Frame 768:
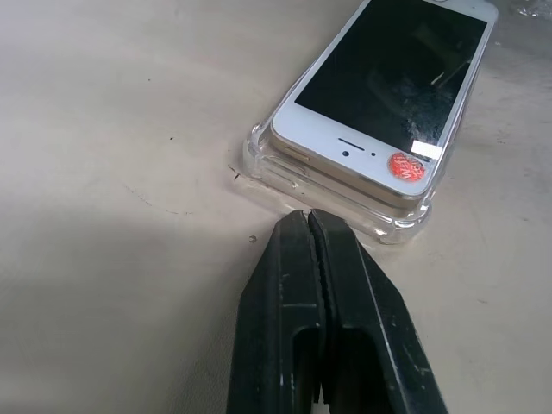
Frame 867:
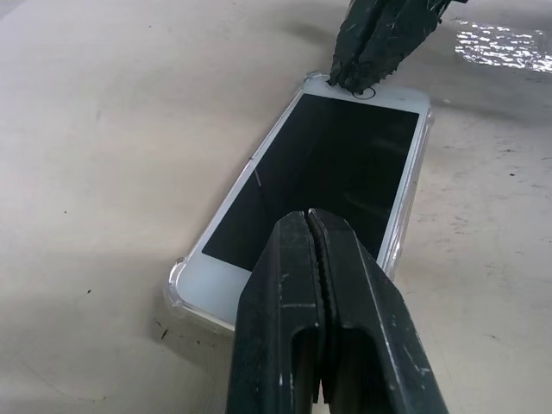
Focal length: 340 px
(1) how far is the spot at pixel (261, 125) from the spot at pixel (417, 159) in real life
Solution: around 2.6 inches
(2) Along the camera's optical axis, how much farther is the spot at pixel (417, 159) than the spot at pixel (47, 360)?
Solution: around 1.7 inches
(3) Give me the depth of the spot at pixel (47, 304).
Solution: around 3.9 inches
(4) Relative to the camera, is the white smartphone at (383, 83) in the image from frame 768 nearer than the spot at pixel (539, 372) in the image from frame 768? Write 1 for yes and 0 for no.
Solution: 0
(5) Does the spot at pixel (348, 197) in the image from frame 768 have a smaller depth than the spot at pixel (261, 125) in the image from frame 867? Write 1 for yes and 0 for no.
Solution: 1
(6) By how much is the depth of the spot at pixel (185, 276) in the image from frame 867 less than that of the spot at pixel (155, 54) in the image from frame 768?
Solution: 1.1 inches
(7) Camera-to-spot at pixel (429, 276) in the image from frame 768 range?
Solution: around 3.7 inches
